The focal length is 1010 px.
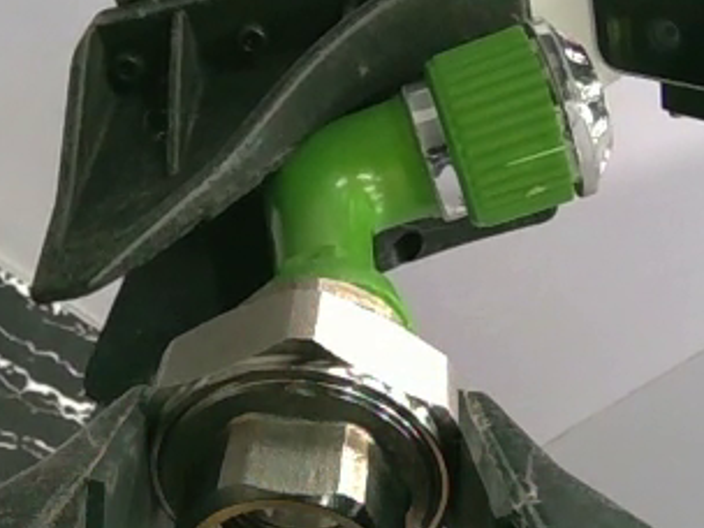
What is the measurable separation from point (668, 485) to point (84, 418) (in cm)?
53.3

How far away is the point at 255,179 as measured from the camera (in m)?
0.199

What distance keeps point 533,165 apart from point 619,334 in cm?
81.7

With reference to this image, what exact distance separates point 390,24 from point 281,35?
0.093 feet

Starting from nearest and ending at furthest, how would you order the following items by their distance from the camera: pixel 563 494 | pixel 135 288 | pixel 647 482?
pixel 563 494, pixel 135 288, pixel 647 482

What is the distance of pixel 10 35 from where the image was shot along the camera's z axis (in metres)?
0.760

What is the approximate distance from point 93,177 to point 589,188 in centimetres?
10.0

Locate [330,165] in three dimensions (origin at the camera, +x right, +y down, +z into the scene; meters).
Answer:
(-0.004, -0.019, 0.199)

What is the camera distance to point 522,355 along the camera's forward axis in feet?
3.241

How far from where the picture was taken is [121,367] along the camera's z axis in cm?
19.4

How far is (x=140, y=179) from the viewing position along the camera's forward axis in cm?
20.3

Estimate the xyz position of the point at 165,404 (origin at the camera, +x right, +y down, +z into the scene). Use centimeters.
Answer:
(-2.4, 1.8, 12.7)

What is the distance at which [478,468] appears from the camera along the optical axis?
0.110 meters

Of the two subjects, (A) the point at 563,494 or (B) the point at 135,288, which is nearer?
(A) the point at 563,494

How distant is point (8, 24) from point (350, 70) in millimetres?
619

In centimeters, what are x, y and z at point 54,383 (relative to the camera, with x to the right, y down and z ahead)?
(-23.7, 9.5, 79.8)

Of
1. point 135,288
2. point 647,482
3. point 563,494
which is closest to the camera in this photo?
point 563,494

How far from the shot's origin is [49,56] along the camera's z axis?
77.2cm

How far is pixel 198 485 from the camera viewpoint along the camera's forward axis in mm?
121

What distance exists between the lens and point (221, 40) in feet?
0.739

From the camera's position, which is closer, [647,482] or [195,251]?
[195,251]

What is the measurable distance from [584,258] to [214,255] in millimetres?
752
